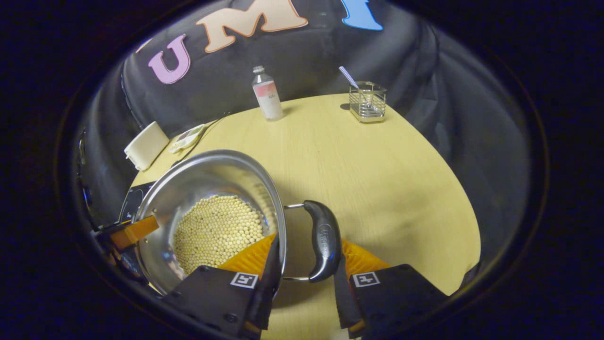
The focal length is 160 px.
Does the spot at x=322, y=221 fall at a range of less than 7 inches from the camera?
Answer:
Yes.
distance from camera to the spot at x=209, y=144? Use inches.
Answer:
16.8 inches.
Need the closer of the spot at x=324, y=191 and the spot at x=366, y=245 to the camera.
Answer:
The spot at x=366, y=245.
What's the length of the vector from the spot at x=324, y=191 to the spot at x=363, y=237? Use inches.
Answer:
4.0 inches.
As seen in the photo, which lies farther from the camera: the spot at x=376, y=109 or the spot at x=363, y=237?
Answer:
The spot at x=376, y=109.
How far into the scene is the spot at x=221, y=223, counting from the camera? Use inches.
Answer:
7.8 inches.
